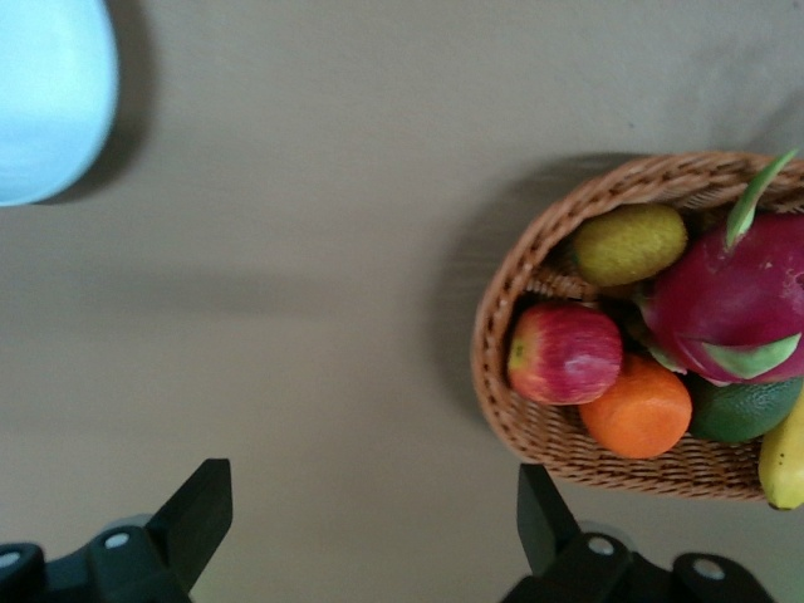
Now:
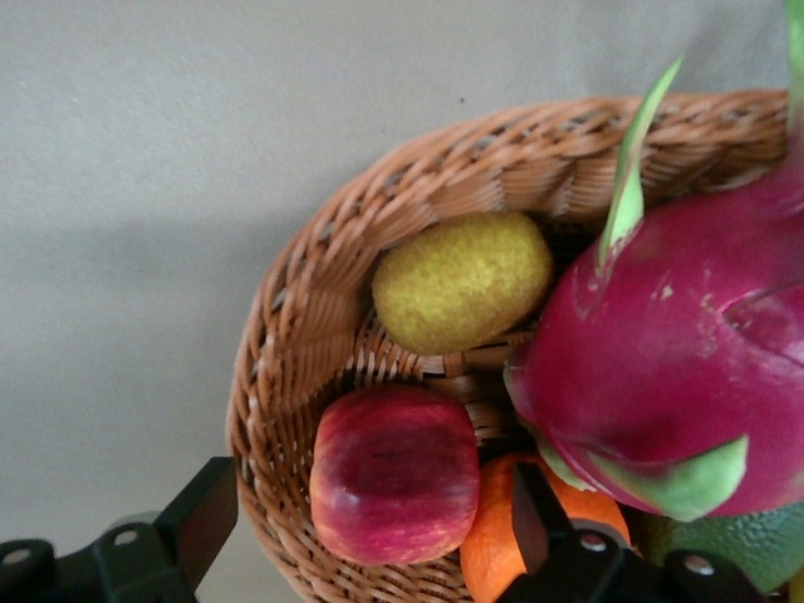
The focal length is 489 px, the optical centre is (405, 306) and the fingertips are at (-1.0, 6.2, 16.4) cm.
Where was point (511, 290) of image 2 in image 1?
[668, 253]
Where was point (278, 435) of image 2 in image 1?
[506, 323]
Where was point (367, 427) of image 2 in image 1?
[567, 322]
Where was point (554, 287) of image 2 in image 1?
[687, 253]
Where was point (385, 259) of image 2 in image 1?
[591, 225]
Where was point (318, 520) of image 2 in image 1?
[532, 373]
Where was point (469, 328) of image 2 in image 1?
[639, 271]
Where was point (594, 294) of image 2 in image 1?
[722, 261]
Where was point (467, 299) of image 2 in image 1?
[646, 255]
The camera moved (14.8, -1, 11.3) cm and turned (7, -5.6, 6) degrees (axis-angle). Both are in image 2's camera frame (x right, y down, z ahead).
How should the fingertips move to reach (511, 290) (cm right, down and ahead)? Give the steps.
Match in image 1: (668, 253)
Lens distortion: small
With the camera's turn undone = (668, 253) rotated by (-7, 5.6, -6) degrees = (726, 280)
Shift in x = 726 - 511 = 215 px
Pixels from centre = 726 - 405 = 321 px
Depth = (focal length * move right - pixels from centre * move ahead) / shift = (489 * 14.8 - 321 * 11.3) / 215 = (7237.2 - 3627.3) / 215 = 3609.9 / 215 = 16.8 cm
Right of the camera = (x - centre x) * depth / focal length = (511 - 405) * 16.8 / 489 = 3.6 cm
Down from the camera = (y - centre y) * depth / focal length = (290 - 306) * 16.8 / 489 = -0.5 cm
Offset = (right, down, depth) - fingertips = (3.6, -0.5, 16.8) - (-1.0, 6.2, 16.4) = (4.6, -6.7, 0.4) cm
Would the fingertips close on that exact spot? no
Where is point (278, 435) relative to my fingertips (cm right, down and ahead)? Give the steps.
Match in image 1: (506, 323)
Lens distortion: small
With the camera's turn undone = (506, 323) rotated by (-7, 5.6, -6) degrees = (563, 371)
Shift in x = 563 - 278 = 285 px
Pixels from centre = 563 - 405 = 158 px
Depth = (focal length * move right - pixels from centre * move ahead) / shift = (489 * 14.8 - 158 * 11.3) / 285 = (7237.2 - 1785.4) / 285 = 5451.8 / 285 = 19.1 cm
Right of the camera = (x - centre x) * depth / focal length = (278 - 405) * 19.1 / 489 = -5.0 cm
Down from the camera = (y - centre y) * depth / focal length = (435 - 306) * 19.1 / 489 = 5.0 cm
Offset = (right, down, depth) - fingertips = (-5.0, 5.0, 19.1) - (-1.0, 6.2, 16.4) = (-4.0, -1.2, 2.7) cm
Would the fingertips close on that exact spot? no
